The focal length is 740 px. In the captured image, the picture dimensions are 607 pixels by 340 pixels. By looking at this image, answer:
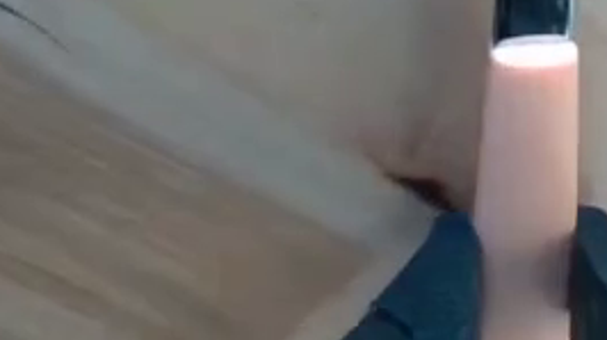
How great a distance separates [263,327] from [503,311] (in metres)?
0.044

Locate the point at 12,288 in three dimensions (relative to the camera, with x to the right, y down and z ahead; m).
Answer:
(-0.043, 0.018, 0.123)

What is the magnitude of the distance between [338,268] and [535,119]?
0.043 metres

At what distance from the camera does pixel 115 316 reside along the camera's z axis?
126 mm

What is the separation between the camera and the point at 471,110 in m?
0.098

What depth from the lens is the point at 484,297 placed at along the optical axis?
9.7 cm

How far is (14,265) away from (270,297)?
3.8 centimetres

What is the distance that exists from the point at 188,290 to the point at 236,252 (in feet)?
0.037

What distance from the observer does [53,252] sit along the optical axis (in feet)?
0.387

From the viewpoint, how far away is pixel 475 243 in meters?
0.093

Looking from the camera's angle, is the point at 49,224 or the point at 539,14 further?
the point at 49,224

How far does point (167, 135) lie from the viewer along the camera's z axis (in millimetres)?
104

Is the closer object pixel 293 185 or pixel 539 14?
pixel 539 14

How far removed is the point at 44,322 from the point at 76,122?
0.132 feet

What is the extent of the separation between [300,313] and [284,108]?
1.55 inches

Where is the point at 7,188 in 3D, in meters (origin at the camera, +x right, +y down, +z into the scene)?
(-0.040, 0.002, 0.111)

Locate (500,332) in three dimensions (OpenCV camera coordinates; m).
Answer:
(0.026, 0.022, 0.097)

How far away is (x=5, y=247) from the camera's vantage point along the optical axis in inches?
4.65

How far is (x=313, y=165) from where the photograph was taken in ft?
0.345

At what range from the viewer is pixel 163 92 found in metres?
0.100
